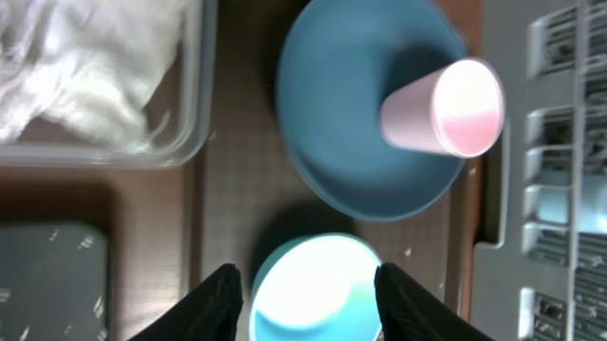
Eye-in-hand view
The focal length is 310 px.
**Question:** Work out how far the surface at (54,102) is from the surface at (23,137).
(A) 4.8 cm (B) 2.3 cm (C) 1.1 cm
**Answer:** A

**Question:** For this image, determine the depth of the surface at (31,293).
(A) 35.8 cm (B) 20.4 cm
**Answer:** B

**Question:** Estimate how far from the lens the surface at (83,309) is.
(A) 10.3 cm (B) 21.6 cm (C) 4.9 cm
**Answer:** B

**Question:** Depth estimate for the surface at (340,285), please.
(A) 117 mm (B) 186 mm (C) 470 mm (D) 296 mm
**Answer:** D

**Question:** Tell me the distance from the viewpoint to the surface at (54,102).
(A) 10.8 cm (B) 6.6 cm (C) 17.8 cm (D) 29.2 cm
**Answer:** C

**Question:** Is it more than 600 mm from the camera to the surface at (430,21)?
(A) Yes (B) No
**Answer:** B

